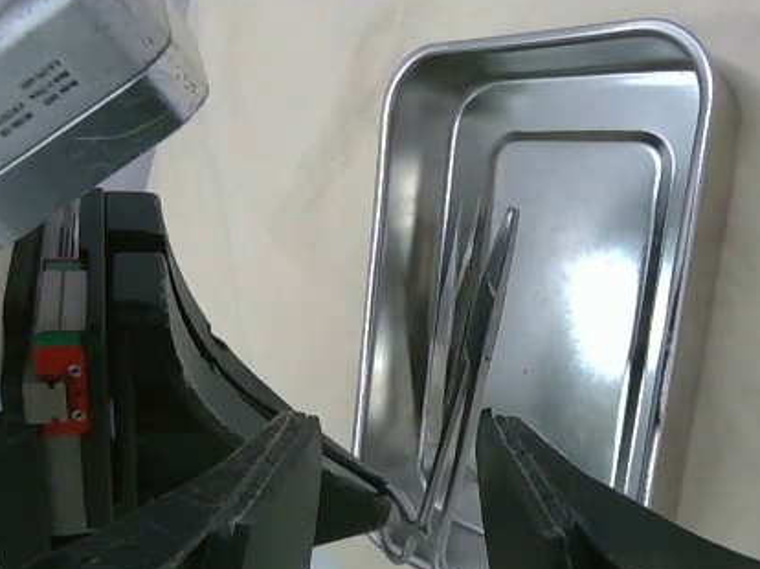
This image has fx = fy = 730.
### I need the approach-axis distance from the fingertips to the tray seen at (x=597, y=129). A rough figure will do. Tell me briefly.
18 cm along the approach axis.

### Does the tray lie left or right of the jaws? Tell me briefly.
Easy: right.

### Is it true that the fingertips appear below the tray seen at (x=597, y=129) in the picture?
Yes.

